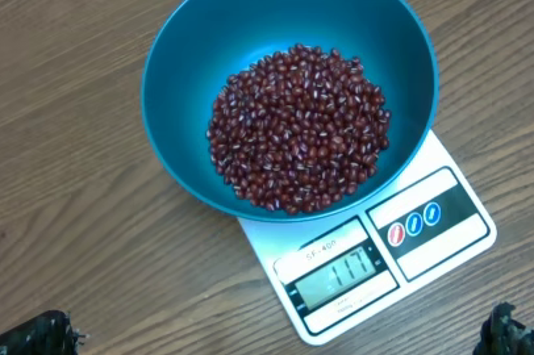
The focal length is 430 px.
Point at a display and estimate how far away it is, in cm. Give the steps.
Location: (350, 270)
Endpoints: (301, 297), (369, 259)
Size in the image = sqrt((369 - 301)^2 + (297 - 259)^2) = 78 px
Physical size ≈ 5.2 cm
Depth = focal length * physical size / size in the image = 430 * 5.2 / 78 = 28.7 cm
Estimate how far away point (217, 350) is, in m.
0.297
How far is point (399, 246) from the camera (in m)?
0.290
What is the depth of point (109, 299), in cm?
31.4
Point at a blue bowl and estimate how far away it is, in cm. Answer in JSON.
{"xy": [288, 0], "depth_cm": 28.8}
